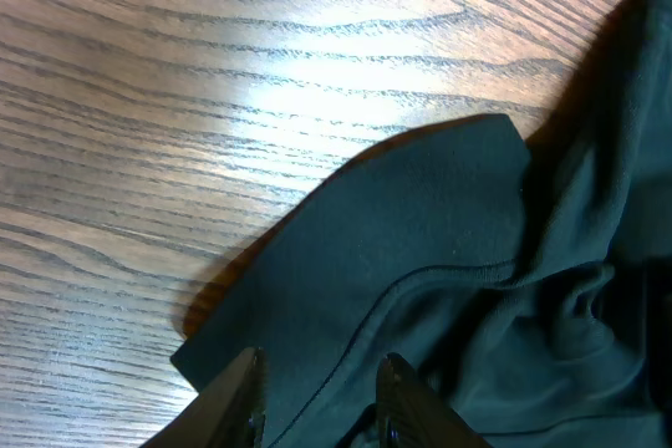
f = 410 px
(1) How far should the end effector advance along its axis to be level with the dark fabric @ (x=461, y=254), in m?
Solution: 0.076 m
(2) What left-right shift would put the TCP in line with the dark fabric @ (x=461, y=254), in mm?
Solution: 58 mm right
